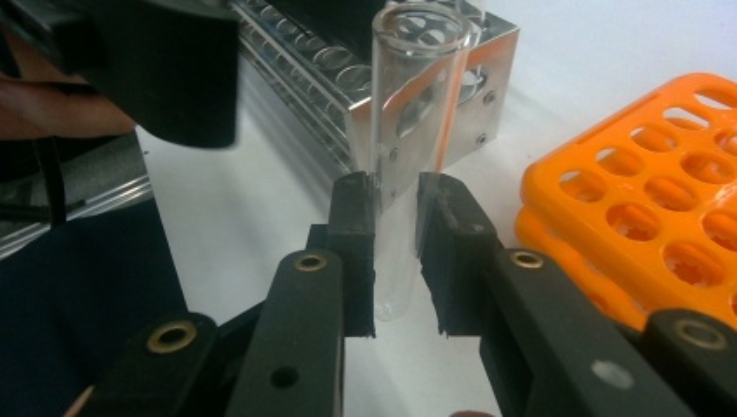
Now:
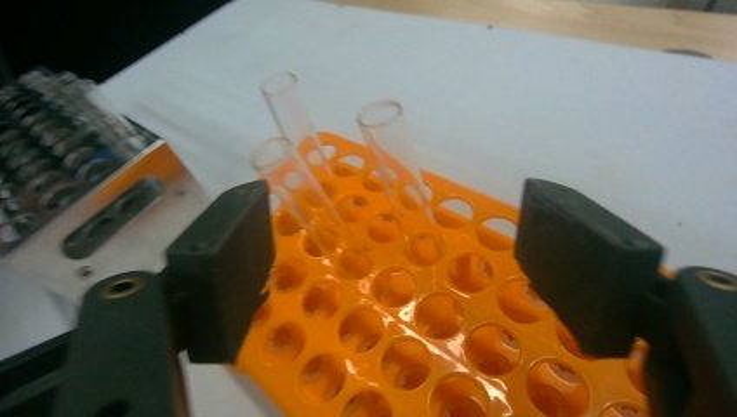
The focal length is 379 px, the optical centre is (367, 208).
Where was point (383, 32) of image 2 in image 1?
out of view
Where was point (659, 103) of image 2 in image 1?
out of view
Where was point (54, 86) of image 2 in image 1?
out of view
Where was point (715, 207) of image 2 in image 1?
out of view
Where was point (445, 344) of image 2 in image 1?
out of view
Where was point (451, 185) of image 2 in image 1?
out of view
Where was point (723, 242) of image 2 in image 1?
out of view
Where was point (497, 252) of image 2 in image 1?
out of view
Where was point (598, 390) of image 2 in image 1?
out of view
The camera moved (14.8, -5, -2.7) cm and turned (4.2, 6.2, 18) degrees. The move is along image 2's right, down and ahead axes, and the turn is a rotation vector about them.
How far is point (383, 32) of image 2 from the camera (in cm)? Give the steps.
Same point in image 1: out of view, so can't triangulate
Depth: about 39.8 cm
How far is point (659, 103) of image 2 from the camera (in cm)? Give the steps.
Same point in image 1: out of view, so can't triangulate
Depth: about 25.0 cm
